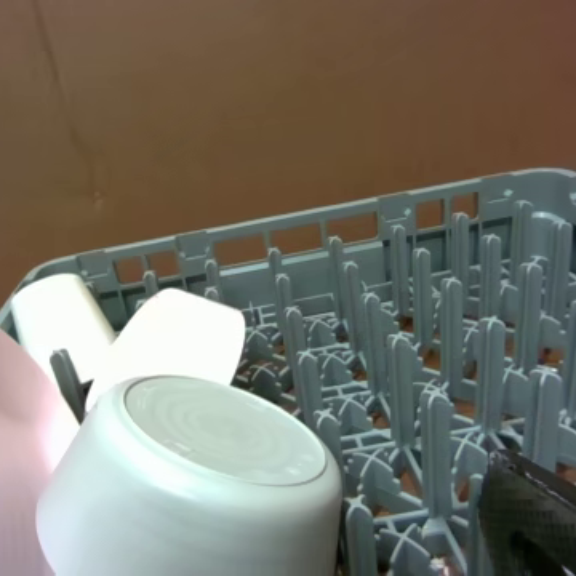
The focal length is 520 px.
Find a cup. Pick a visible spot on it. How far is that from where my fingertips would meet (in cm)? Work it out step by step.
Where the fingertips would meet: pixel (228, 476), depth ≈ 9.5 cm
Cup: pixel (192, 490), depth ≈ 15.9 cm
Ahead = object depth − fingertip depth = 15.9 − 9.5 = 6.4 cm
Right of the fingertips ≈ -1.1 cm
Down from the fingertips ≈ 2.8 cm
Distance = √(ahead² + right² + down²) = √(6.4² + (-1.1)² + 2.8²) = 7.1 cm
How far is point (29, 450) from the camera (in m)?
0.266
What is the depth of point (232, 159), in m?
0.581
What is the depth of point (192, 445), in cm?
17.7
